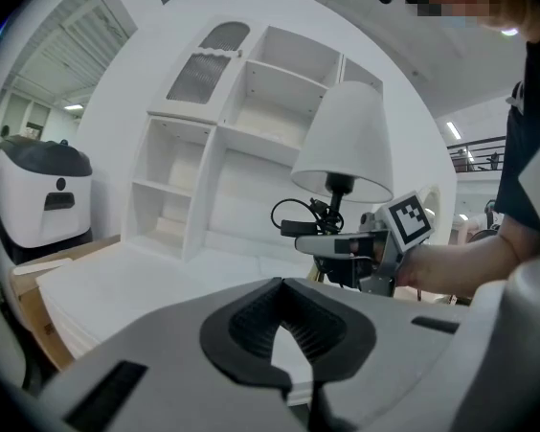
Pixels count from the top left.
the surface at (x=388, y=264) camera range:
6 inches.
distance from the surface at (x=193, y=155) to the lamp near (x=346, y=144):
29 inches.
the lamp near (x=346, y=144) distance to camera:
6 inches.
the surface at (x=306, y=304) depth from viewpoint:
3 inches.
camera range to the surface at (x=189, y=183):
27 inches.
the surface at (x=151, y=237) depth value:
22 inches.
